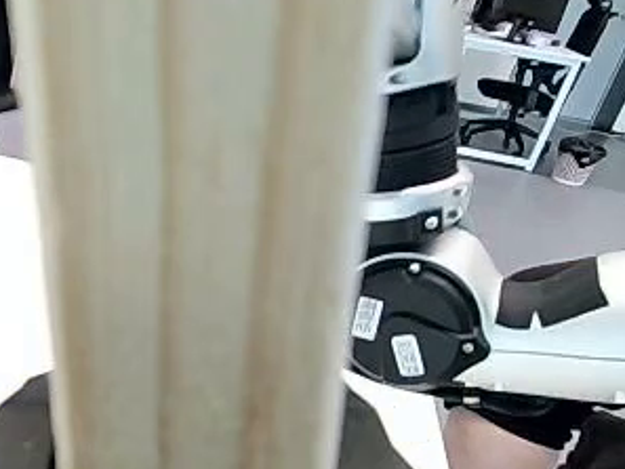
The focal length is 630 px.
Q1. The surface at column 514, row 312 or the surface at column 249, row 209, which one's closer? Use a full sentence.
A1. Comparing the surface at column 249, row 209 and the surface at column 514, row 312, the smaller distance from the camera belongs to the surface at column 249, row 209.

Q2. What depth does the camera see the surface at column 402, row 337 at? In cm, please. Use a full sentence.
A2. As far as I can tell, the surface at column 402, row 337 is 31.4 cm from the camera.

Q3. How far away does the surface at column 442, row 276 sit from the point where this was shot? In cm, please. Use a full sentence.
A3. The distance from the camera to the surface at column 442, row 276 is 30.5 cm.

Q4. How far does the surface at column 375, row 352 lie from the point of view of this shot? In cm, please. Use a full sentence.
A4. Seen from the camera, the surface at column 375, row 352 lies at a depth of 31.7 cm.

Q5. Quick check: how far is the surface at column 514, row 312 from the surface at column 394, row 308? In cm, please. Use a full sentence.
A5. The segment joining the surface at column 514, row 312 and the surface at column 394, row 308 has a length of 6.2 cm.

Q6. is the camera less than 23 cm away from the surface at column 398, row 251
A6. nope

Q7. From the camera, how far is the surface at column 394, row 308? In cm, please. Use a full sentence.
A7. From where the picture was taken, the surface at column 394, row 308 is about 31.0 cm away.

